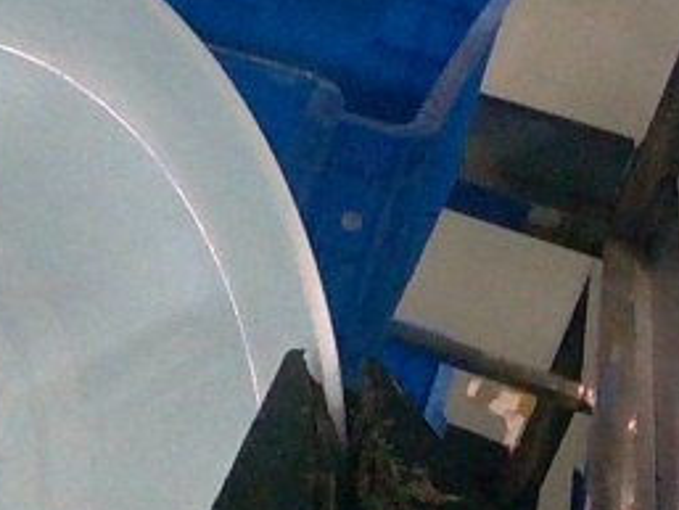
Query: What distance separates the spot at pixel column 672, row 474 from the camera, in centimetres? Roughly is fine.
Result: 65 centimetres or so.
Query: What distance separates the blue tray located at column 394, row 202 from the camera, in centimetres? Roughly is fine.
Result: 57 centimetres or so.
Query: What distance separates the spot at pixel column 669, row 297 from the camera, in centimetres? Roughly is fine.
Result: 83 centimetres or so.
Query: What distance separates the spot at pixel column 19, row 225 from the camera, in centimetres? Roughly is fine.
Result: 14 centimetres or so.
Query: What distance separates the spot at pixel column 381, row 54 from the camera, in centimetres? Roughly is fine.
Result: 94 centimetres or so.
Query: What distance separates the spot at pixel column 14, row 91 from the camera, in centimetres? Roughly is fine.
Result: 14 centimetres or so.
